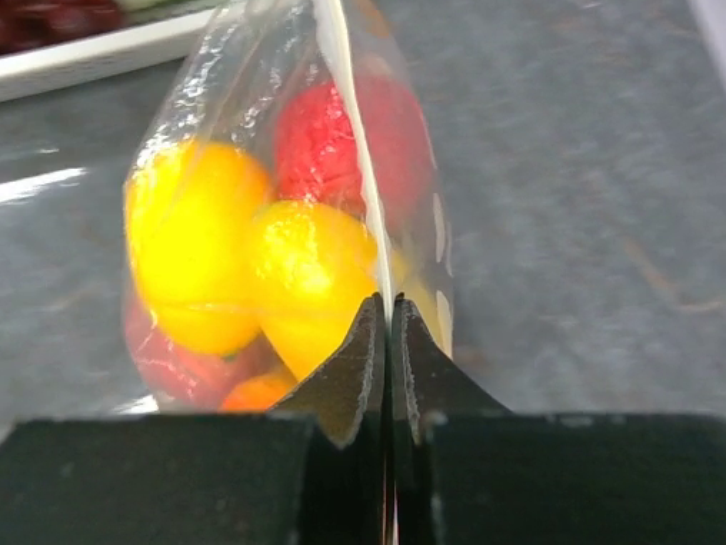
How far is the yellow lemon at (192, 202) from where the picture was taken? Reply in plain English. The photo places the yellow lemon at (192, 202) at a depth of 196 mm.
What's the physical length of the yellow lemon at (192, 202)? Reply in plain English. Measured along its longest side, the yellow lemon at (192, 202) is about 75 mm.
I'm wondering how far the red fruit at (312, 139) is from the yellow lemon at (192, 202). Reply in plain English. A straight line from the yellow lemon at (192, 202) to the red fruit at (312, 139) would be 48 mm long.
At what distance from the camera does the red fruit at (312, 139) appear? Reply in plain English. The estimated depth of the red fruit at (312, 139) from the camera is 191 mm.
